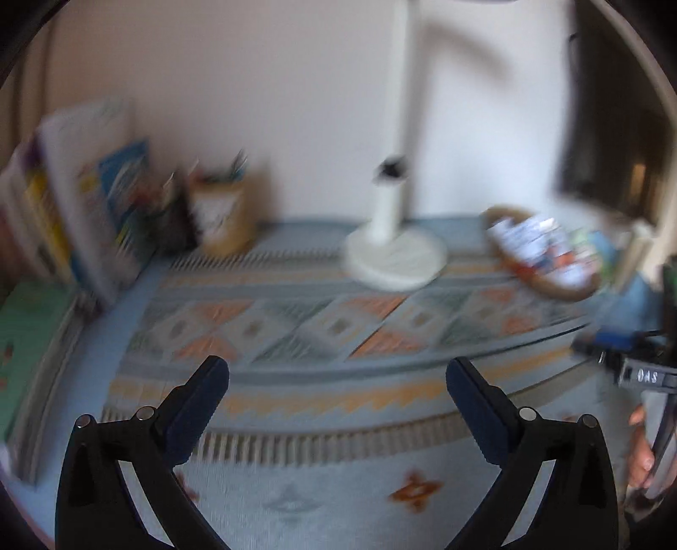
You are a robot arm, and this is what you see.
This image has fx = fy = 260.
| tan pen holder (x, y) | (224,216) |
